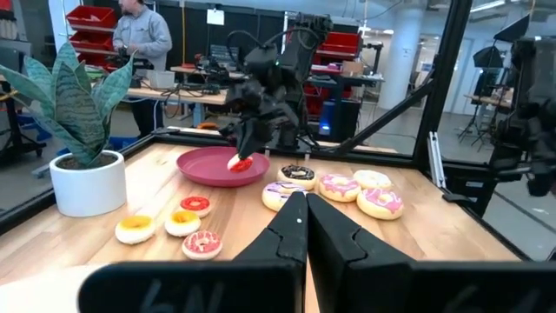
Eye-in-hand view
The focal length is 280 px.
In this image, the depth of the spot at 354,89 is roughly 3.31 m.
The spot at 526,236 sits 2.13 m from the camera.
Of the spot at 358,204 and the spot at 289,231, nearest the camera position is the spot at 289,231.
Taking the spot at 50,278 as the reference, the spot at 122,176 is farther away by 0.15 m.
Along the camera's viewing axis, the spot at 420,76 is 4.35 m out.
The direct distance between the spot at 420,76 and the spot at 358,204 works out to 4.54 m.
